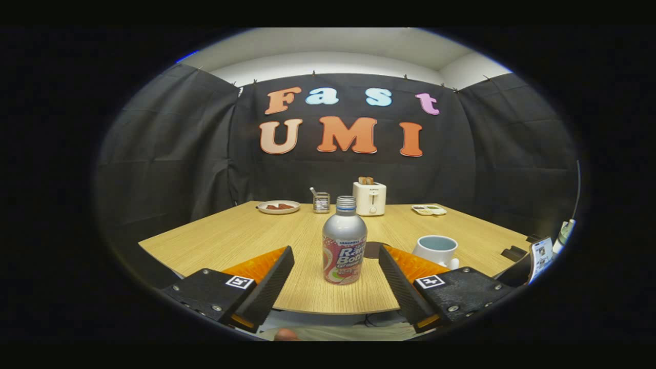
what is distance of the upright silver metal bottle at (344, 246) to the camera
Reply in plain English. Answer: I'd say 8.4 inches.
For the spot at pixel (339, 75) and the spot at pixel (317, 241), whose distance to the camera is larger? Reply in plain English. Answer: My answer is the spot at pixel (339, 75).
Tell me the distance from the viewpoint to the spot at pixel (332, 302). Reply in plain English. Answer: 7.5 inches, roughly.
Depth to the spot at pixel (262, 148), please. Reply in plain English. Answer: 37.8 inches from the camera.
Which one's further back, the spot at pixel (209, 206) or the spot at pixel (217, 247)? Reply in plain English. Answer: It's the spot at pixel (209, 206).
Length of the straight line joining the upright silver metal bottle at (344, 246) and the spot at pixel (217, 247)? Reply in plain English. Answer: Just about 13.1 inches.
Tell me the distance from the viewpoint to the spot at pixel (454, 232). Reply in plain English. Answer: The camera is 16.8 inches from the spot at pixel (454, 232).
